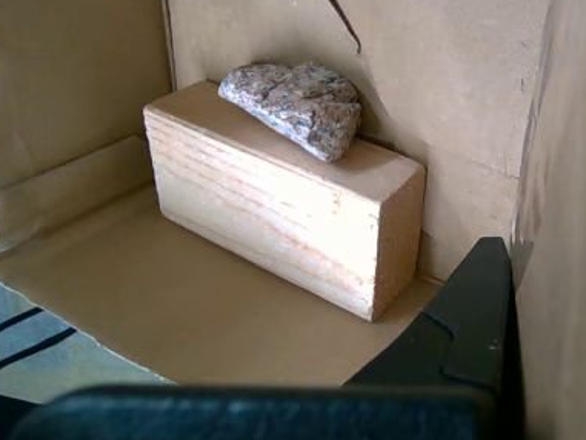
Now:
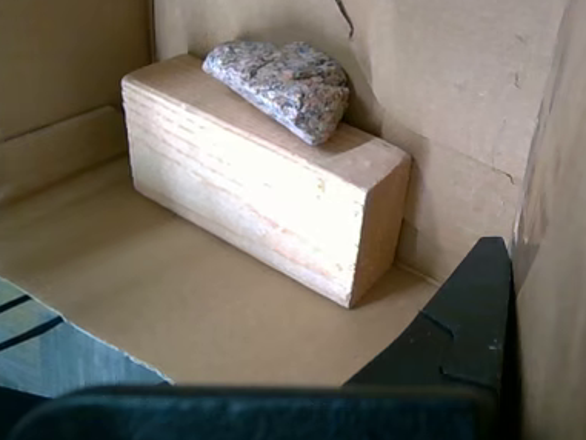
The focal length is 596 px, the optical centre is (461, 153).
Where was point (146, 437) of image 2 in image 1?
on the gripper
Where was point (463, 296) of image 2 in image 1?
on the gripper
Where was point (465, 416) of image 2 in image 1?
on the gripper
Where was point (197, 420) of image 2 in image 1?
on the gripper
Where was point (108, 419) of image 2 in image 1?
on the gripper
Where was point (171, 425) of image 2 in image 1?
on the gripper
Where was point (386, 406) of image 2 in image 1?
on the gripper
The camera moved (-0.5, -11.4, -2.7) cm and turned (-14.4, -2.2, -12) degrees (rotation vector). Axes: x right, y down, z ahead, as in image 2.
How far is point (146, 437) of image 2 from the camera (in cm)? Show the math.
Same point in image 1: it moves with the camera, so can't triangulate
Estimated depth ≈ 3.4 cm
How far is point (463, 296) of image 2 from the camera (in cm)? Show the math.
Same point in image 1: it moves with the camera, so can't triangulate
Estimated depth ≈ 7.9 cm
